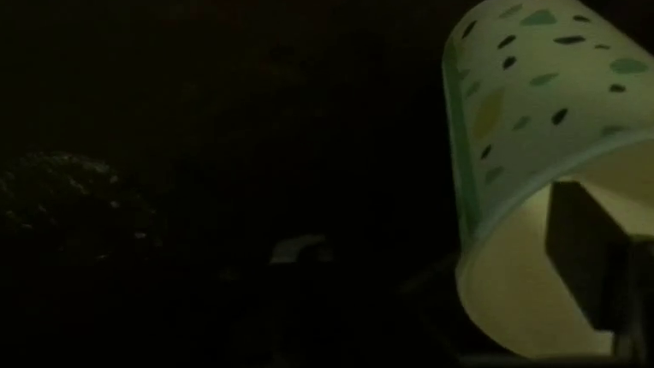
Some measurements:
Is the surface at column 2, row 82 nearer than 10 centimeters to the camera or not?
(A) No (B) Yes

(A)

The surface at column 392, row 29 — depth?
(A) 14.8 centimeters (B) 23.2 centimeters (C) 36.4 centimeters

(B)

Depth to the surface at column 191, row 50, please.
(A) 23.5 centimeters (B) 44.3 centimeters (C) 12.4 centimeters

(A)

